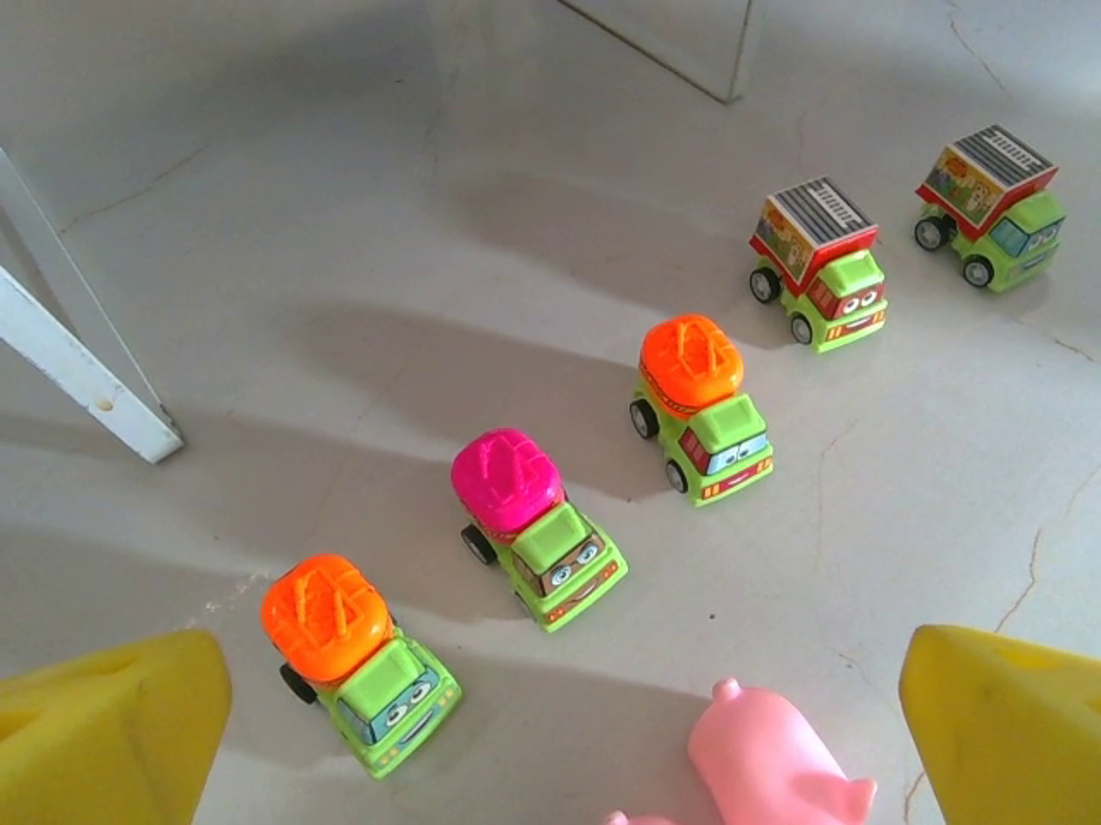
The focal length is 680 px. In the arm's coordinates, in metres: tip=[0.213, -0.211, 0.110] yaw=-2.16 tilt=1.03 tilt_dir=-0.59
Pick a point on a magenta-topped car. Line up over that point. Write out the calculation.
Magenta-topped car: at (527, 518)
Where the gripper would land: (563, 752)
Gap right in the image ≈ -0.008 m
Gap up in the image ≈ 0.051 m
Image right, in the arm's axes = (cos(yaw), sin(yaw)) = (cos(-2.16), sin(-2.16)) = (-0.556, -0.831)
Image up, in the arm's axes = (-sin(yaw), cos(yaw)) = (0.831, -0.556)
Move = gap right · image right + gap up · image up = -0.008 · (-0.556, -0.831) + 0.051 · (0.831, -0.556) = (0.047, -0.022) m
Target = tip + move = (0.213, -0.211) + (0.047, -0.022) = (0.260, -0.233) m
Distance to move = √(0.047² + (-0.022)²) = 0.052 m
Lined up before the move (within 0.02 m)? 0.052 ≥ 0.02, so no
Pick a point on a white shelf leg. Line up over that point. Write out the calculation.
White shelf leg: at (78, 353)
Where the gripper would land: (563, 752)
Gap right in the image ≈ -0.127 m
Gap up in the image ≈ 0.089 m
Image right, in the arm's axes = (cos(yaw), sin(yaw)) = (cos(-2.16), sin(-2.16)) = (-0.556, -0.831)
Image up, in the arm's axes = (-sin(yaw), cos(yaw)) = (0.831, -0.556)
Move = gap right · image right + gap up · image up = -0.127 · (-0.556, -0.831) + 0.089 · (0.831, -0.556) = (0.145, 0.056) m
Target = tip + move = (0.213, -0.211) + (0.145, 0.056) = (0.358, -0.155) m
Distance to move = √(0.145² + 0.056²) = 0.155 m
Lined up before the move (within 0.02 m)? 0.155 ≥ 0.02, so no
